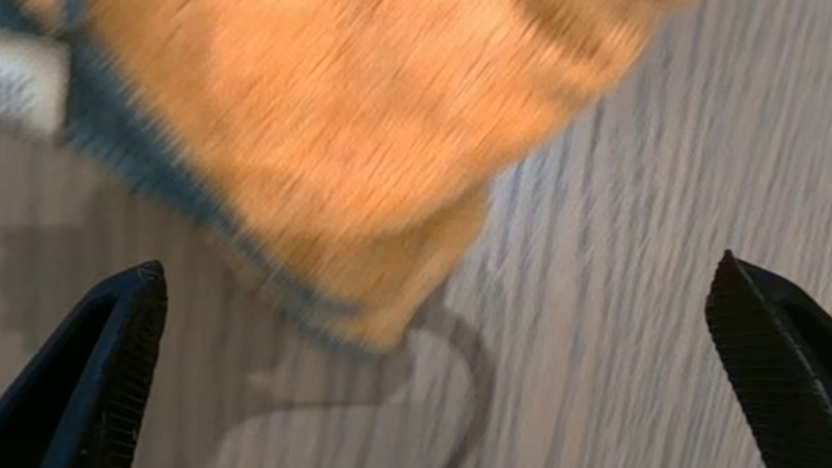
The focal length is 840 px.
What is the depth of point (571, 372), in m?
0.25
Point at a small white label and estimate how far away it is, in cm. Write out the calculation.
Pixel: (11, 65)
Endpoints: (3, 126), (23, 35)
Size in the image = √((23 - 3)² + (126 - 35)²) = 93 px
Physical size ≈ 2.1 cm
Distance from the camera = focal length × physical size / size in the image = 840 × 2.1 / 93 = 19.0 cm
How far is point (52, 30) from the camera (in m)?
0.18
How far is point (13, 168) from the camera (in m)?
0.20
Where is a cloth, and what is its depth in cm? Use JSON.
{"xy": [305, 59], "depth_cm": 16.5}
